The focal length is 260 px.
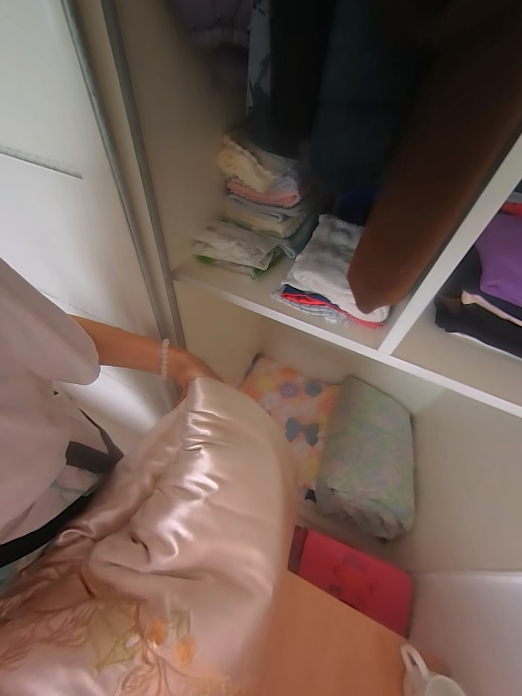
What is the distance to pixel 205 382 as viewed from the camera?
1.424 ft

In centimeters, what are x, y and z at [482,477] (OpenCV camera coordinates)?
(71.4, 41.9, 84.6)

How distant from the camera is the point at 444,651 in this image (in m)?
0.649

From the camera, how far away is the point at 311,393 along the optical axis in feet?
4.108

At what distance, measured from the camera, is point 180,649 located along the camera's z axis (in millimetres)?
240

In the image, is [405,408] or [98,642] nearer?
[98,642]

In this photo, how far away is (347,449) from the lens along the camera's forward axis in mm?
929

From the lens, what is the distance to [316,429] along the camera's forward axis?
1138 millimetres

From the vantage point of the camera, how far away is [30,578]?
0.308 metres

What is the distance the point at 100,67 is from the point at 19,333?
0.259 m

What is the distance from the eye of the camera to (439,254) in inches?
10.85

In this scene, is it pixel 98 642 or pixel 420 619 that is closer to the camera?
pixel 98 642

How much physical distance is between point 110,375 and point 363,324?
72.8 cm

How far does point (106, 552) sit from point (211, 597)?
129 millimetres

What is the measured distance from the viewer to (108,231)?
0.380 m

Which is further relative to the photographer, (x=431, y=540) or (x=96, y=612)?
(x=431, y=540)

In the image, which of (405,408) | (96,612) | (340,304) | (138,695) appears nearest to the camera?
(138,695)

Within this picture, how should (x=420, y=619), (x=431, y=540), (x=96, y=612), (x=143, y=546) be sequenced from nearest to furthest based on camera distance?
(x=96, y=612)
(x=143, y=546)
(x=420, y=619)
(x=431, y=540)

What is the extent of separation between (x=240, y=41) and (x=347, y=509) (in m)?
1.110

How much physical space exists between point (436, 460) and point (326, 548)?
52.3 centimetres

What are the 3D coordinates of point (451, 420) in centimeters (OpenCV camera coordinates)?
(71.3, 27.1, 98.2)

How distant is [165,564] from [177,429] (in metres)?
0.191

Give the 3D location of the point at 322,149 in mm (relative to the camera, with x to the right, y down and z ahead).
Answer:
(80, -258, 342)
